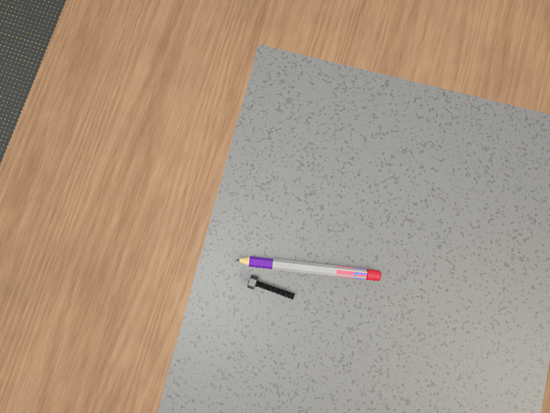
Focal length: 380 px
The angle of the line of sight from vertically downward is 6 deg.
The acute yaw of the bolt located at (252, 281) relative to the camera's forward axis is 70 deg.
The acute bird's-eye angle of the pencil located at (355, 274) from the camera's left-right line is 6 deg.
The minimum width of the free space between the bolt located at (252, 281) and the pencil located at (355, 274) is 0.6cm.
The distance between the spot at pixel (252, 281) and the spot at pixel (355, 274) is 8.0cm.
